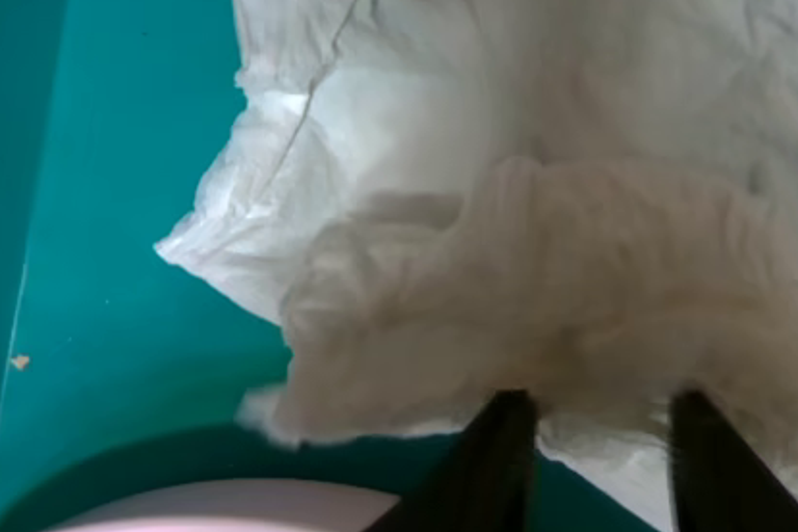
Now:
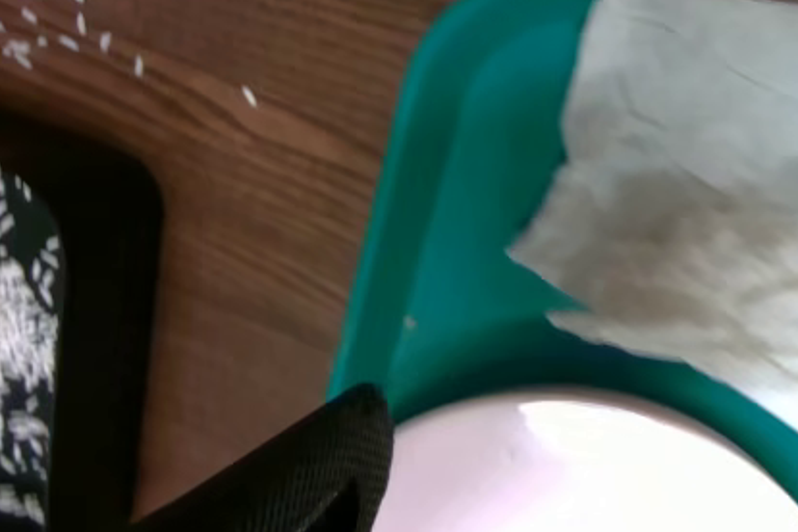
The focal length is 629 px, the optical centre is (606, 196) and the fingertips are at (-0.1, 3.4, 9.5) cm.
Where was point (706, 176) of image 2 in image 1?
[529, 101]
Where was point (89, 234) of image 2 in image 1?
out of view
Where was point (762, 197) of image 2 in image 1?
[636, 141]
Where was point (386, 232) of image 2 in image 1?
out of view
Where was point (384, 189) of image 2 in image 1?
out of view
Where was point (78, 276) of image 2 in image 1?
out of view
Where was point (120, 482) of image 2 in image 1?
out of view
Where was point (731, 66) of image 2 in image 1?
out of view
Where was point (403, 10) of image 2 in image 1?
out of view
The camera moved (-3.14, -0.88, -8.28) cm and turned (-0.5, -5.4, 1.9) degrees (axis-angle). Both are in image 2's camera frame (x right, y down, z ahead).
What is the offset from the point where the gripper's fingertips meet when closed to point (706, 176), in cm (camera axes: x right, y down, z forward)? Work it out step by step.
Match in image 1: (529, 101)
Lens distortion: small
Without the rotation = (529, 101) rotated by (0.5, 5.4, -1.9) degrees = (585, 98)
Shift in x = 585 - 706 = -121 px
Pixels from centre = 585 - 606 = -21 px
Depth = (focal length · move right - pixels from centre · move ahead) / shift = (629 · (-3.14) - (-21) · (-8.28)) / (-121) = (-1975.06 - 173.88) / (-121) = -2148.94 / (-121) = 17.8 cm
Right of the camera = (x - centre x) · depth / focal length = (706 - 606) · 17.8 / 629 = 2.8 cm
Down from the camera = (y - centre y) · depth / focal length = (176 - 196) · 17.8 / 629 = -0.6 cm
From the fingertips = (right, down, depth) - fingertips = (2.8, -0.6, 17.8) - (-0.1, 3.4, 9.5) = (2.9, -4.0, 8.3) cm
If I closed now, would that point be between the fingertips? no
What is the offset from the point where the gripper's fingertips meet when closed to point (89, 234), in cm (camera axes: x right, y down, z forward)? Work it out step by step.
Match in image 1: out of view, so can't triangulate
Estimated depth ≈ 19.4 cm
Right of the camera ≈ -16.2 cm
Down from the camera ≈ 1.2 cm
From the fingertips = (right, down, depth) - fingertips = (-16.2, 1.2, 19.4) - (-0.1, 3.4, 9.5) = (-16.1, -2.2, 9.9) cm
If I closed now, would that point be between the fingertips? no
